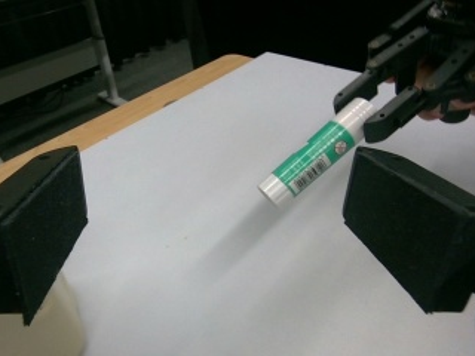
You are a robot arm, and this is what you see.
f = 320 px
The width across the green glue stick located at column 337, row 137 works out to 0.9 inches.
Measured along its longest side, the green glue stick located at column 337, row 137 is about 3.8 inches.
The green glue stick located at column 337, row 137 lies at roughly 8.6 inches from the camera.
